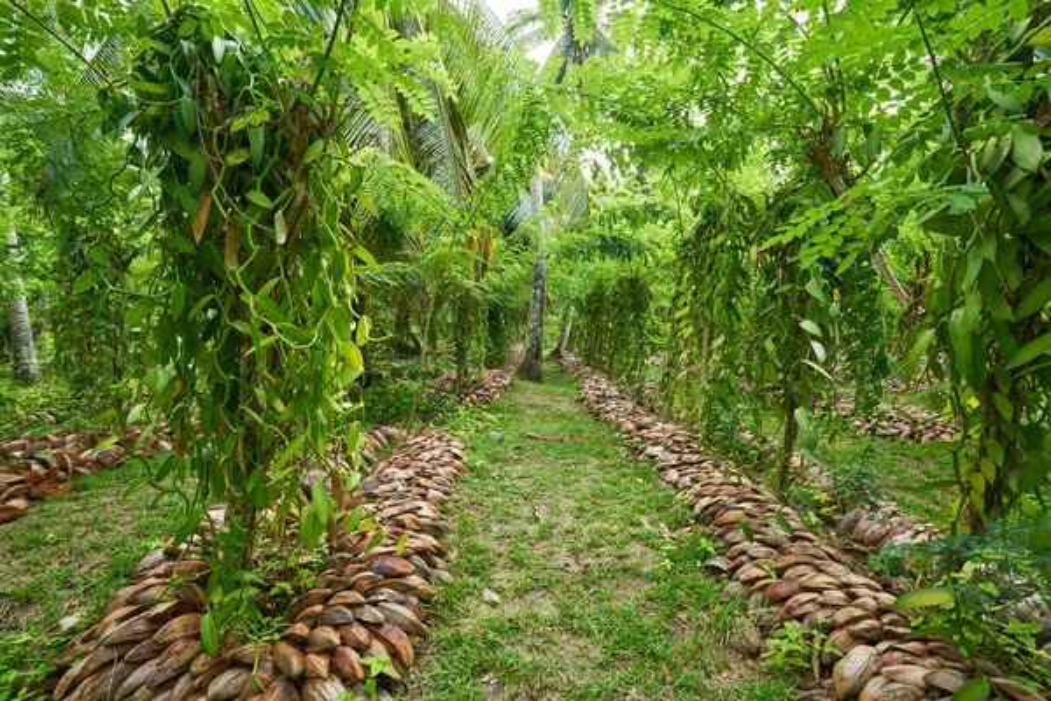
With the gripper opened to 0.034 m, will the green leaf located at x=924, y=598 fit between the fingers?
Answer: no
